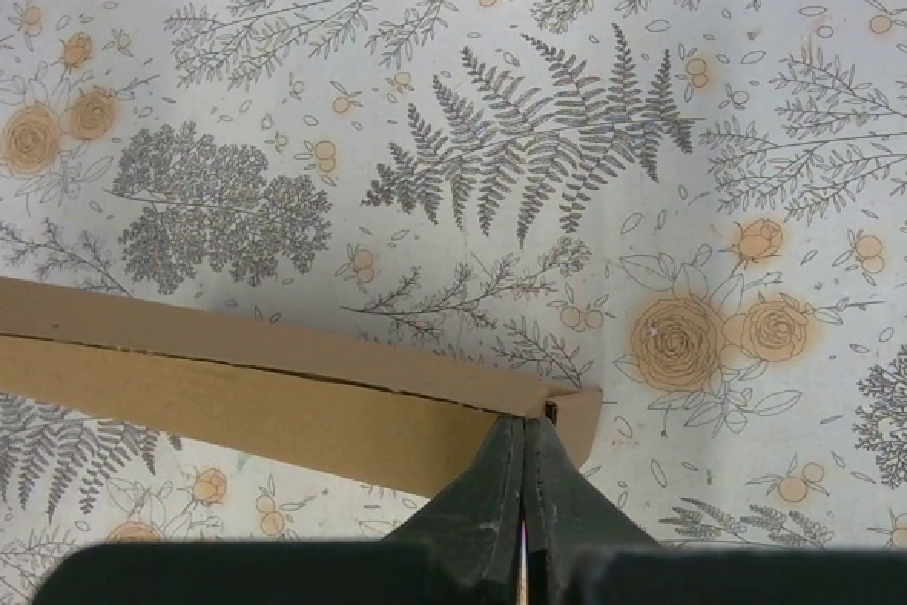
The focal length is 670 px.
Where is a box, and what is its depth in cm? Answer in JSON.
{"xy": [372, 412], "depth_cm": 16.6}
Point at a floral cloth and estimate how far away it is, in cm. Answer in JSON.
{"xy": [765, 201], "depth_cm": 28.8}
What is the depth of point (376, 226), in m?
0.32
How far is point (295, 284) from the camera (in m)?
0.33
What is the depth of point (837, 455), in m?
0.28
